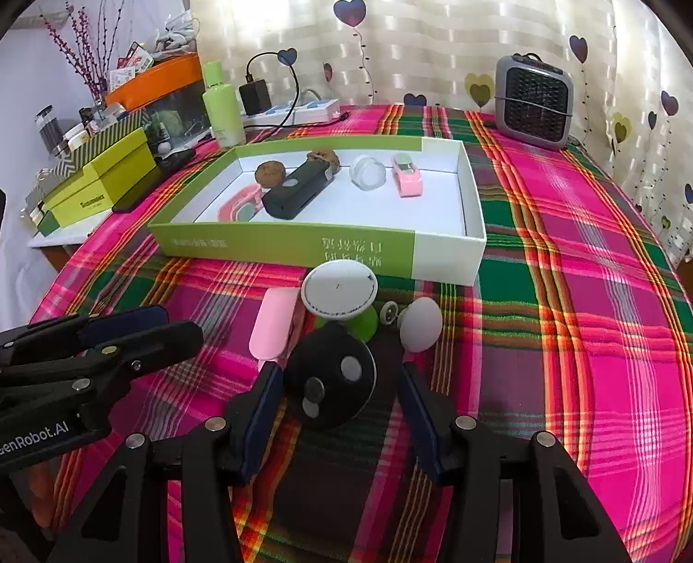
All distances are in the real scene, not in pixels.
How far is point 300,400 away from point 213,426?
The distance is about 42 millimetres.
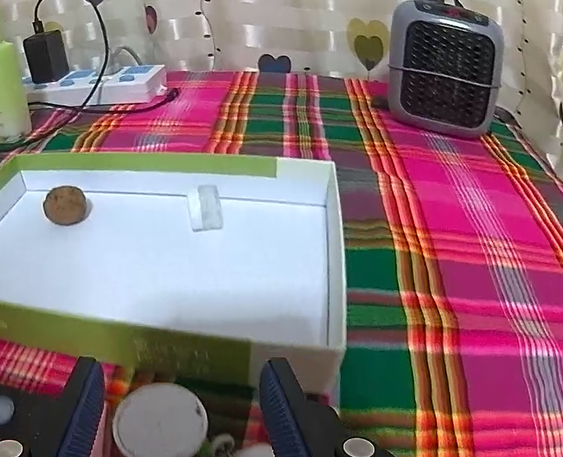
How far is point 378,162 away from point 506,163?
The distance is about 148 millimetres.
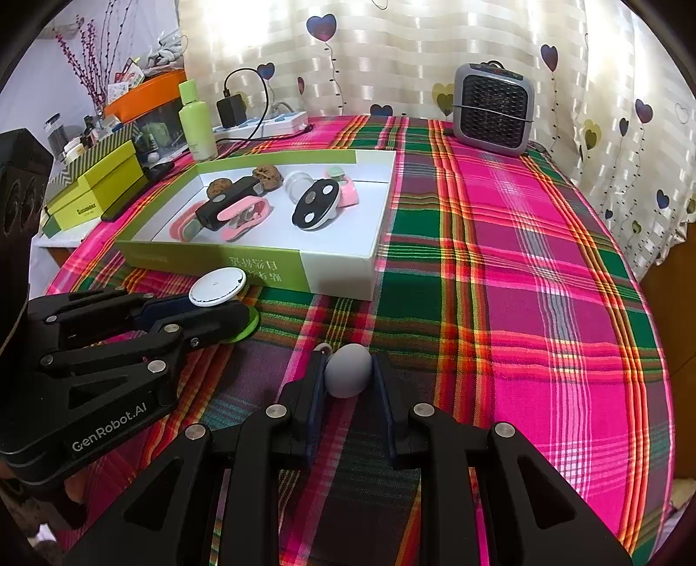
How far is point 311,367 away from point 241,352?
The distance is about 57 millimetres.
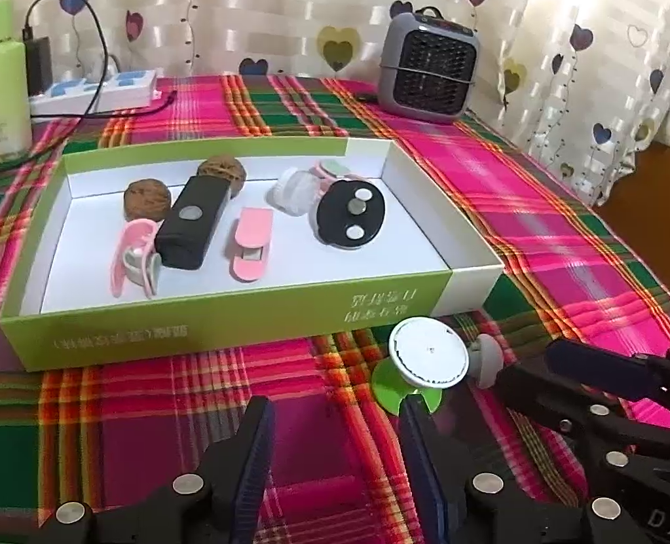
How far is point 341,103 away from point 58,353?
The distance is about 421 millimetres.
